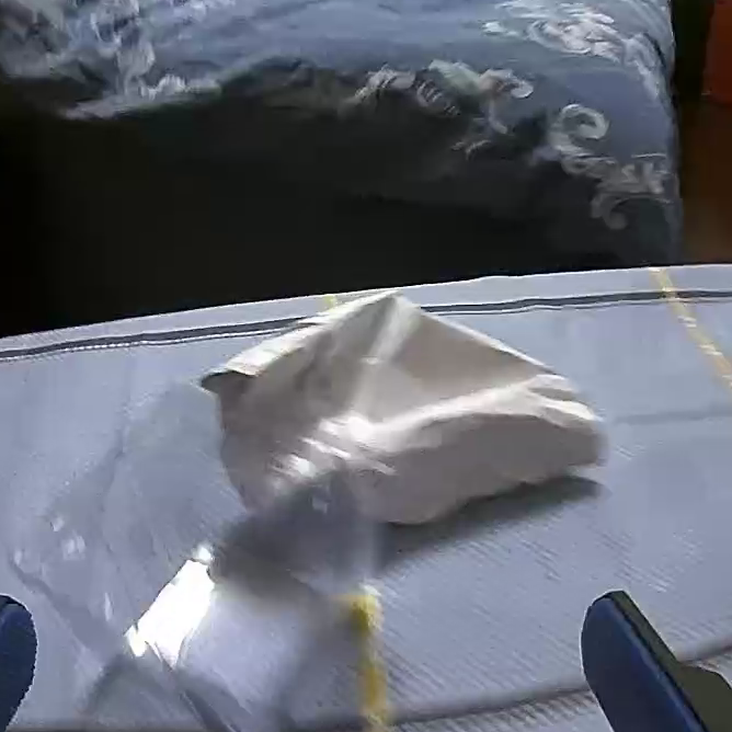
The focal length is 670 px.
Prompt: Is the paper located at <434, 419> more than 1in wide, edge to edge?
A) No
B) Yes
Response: B) Yes

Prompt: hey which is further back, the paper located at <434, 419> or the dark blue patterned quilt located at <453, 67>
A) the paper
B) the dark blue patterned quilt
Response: B) the dark blue patterned quilt

